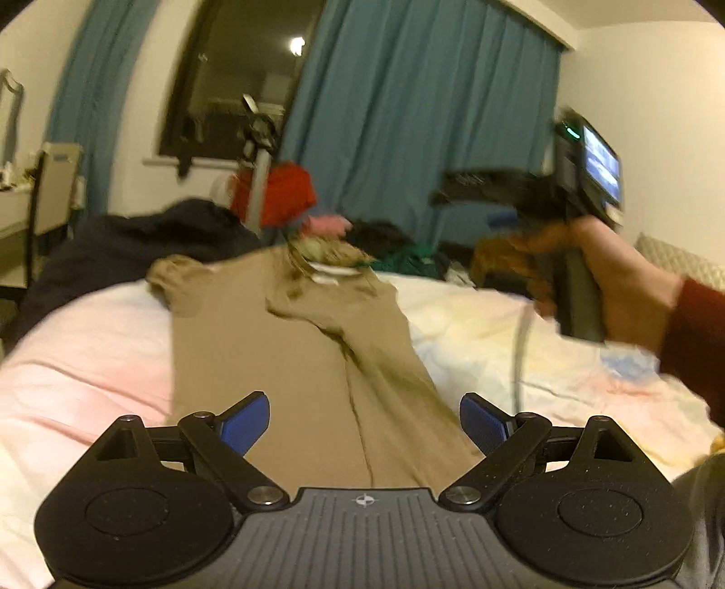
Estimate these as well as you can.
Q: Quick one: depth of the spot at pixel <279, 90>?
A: About 1.52 m
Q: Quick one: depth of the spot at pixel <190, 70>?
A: About 1.32 m
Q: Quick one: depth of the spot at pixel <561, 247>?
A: About 0.23 m
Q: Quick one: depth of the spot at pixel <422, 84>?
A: About 1.51 m
